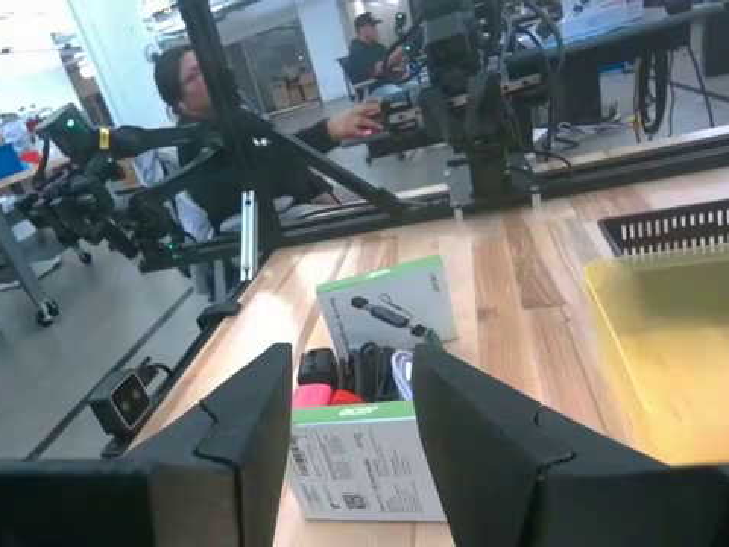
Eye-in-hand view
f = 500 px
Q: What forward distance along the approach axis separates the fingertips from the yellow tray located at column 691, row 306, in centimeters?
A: 25.4cm
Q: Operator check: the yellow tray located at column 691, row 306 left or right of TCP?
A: Right
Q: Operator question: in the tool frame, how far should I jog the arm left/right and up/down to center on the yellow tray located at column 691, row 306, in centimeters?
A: 29.1cm to the right and 10.0cm down
